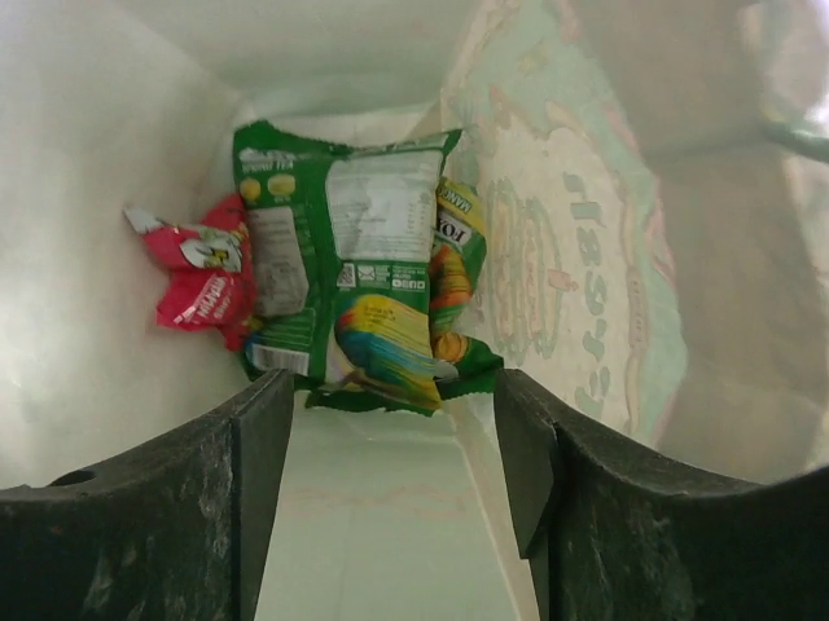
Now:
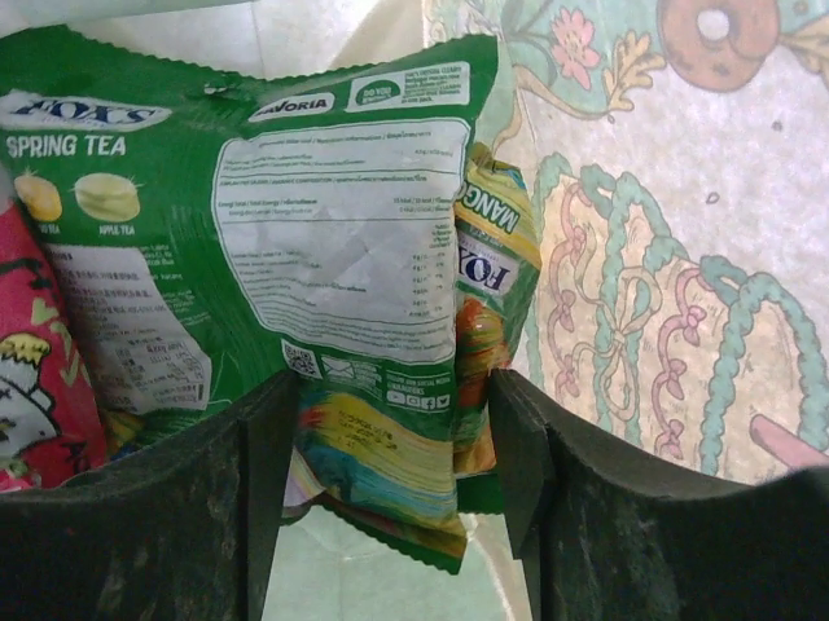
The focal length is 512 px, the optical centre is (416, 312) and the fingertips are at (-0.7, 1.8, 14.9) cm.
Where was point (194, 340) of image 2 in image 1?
[304, 266]
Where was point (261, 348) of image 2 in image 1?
[333, 270]
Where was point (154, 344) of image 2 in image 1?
[284, 267]
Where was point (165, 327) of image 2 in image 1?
[292, 255]
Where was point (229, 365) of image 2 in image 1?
[317, 285]
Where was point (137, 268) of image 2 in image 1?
[288, 217]
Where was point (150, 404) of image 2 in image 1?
[273, 310]
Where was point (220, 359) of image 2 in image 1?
[313, 281]
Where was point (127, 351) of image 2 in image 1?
[270, 270]
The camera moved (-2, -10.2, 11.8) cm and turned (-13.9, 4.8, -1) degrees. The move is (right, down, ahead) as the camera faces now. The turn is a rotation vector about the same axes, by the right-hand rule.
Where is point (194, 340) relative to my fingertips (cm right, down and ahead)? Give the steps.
Same point in image 1: (304, 266)
Lens distortion: small
With the camera's turn undone = (304, 266) rotated by (13.9, -4.8, 1) degrees = (252, 130)
Shift in y = 130 - 340 = -210 px
Pixels from centre = 130 - 312 = -182 px
Depth = (focal length × move down - pixels from centre × move ahead) / shift = (512 × (-10.2) - (-182) × 11.8) / (-210) = (-5222.4 - (-2147.6)) / (-210) = -3074.8 / (-210) = 14.6 cm
Right of the camera = (x - centre x) × depth / focal length = (194 - 416) × 14.6 / 512 = -6.3 cm
Down from the camera = (y - centre y) × depth / focal length = (340 - 312) × 14.6 / 512 = 0.8 cm
From the fingertips = (right, down, depth) - fingertips = (-6.3, 0.8, 14.6) - (-0.7, 1.8, 14.9) = (-5.6, -1.0, -0.3) cm
Between the fingers? no
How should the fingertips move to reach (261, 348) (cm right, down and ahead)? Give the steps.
Same point in image 1: (333, 270)
Lens distortion: small
With the camera's turn undone = (333, 270) rotated by (13.9, -4.8, 1) degrees = (284, 136)
Shift in y = 136 - 348 = -212 px
Pixels from centre = 136 - 312 = -176 px
Depth = (focal length × move down - pixels from centre × move ahead) / shift = (512 × (-10.2) - (-176) × 11.8) / (-212) = (-5222.4 - (-2076.8)) / (-212) = -3145.6 / (-212) = 14.8 cm
Right of the camera = (x - centre x) × depth / focal length = (261 - 416) × 14.8 / 512 = -4.5 cm
Down from the camera = (y - centre y) × depth / focal length = (348 - 312) × 14.8 / 512 = 1.0 cm
From the fingertips = (right, down, depth) - fingertips = (-4.5, 1.0, 14.8) - (-0.7, 1.8, 14.9) = (-3.8, -0.8, -0.1) cm
Between the fingers? maybe
